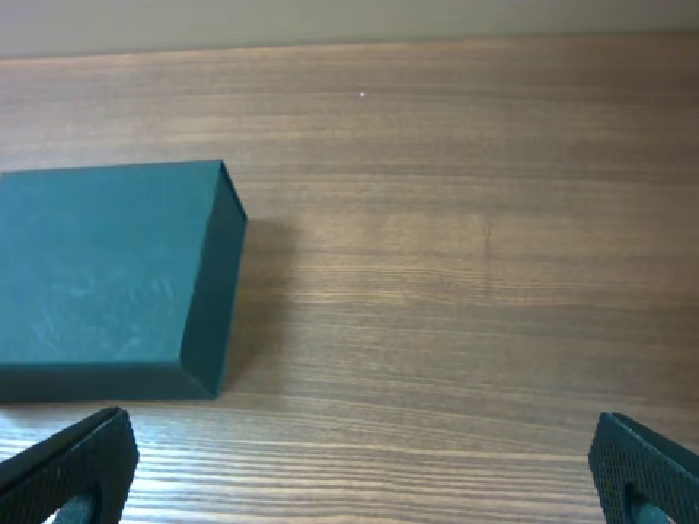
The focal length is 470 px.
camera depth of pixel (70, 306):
0.340 meters
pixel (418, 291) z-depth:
0.410 meters
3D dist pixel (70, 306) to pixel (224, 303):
0.111 meters
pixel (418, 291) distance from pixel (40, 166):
0.454 meters
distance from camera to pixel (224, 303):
0.399 meters
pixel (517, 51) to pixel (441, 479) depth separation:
0.246 meters
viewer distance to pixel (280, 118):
0.550 meters
